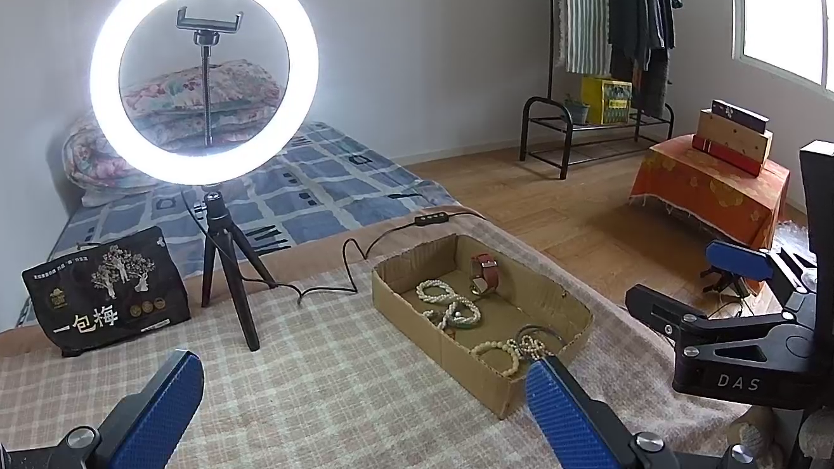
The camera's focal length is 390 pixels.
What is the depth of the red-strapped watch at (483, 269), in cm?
54.4
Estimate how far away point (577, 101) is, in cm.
181.7
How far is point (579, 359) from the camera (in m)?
0.421
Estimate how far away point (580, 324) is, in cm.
42.4
